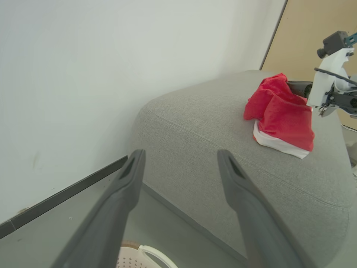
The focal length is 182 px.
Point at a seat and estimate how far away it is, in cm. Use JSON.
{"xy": [207, 141], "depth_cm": 38.2}
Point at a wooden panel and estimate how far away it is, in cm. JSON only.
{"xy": [311, 33], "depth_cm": 118.5}
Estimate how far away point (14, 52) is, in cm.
30.3
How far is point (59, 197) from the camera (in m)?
0.515
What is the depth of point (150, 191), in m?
0.528
